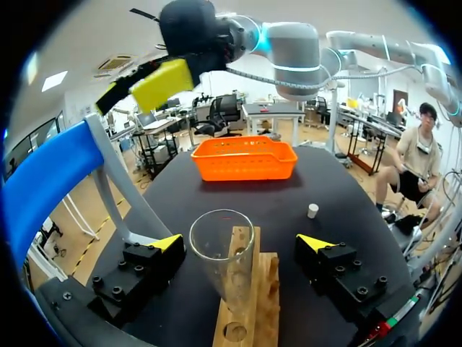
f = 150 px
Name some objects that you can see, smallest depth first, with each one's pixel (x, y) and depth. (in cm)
1. white cylindrical cap: [313, 209]; 28.8 cm
2. orange plastic basket: [252, 157]; 38.7 cm
3. white desk: [253, 113]; 157.8 cm
4. laptop: [149, 121]; 182.9 cm
5. black office chair: [216, 122]; 218.9 cm
6. black office chair: [228, 106]; 295.3 cm
7. black office chair: [323, 110]; 356.8 cm

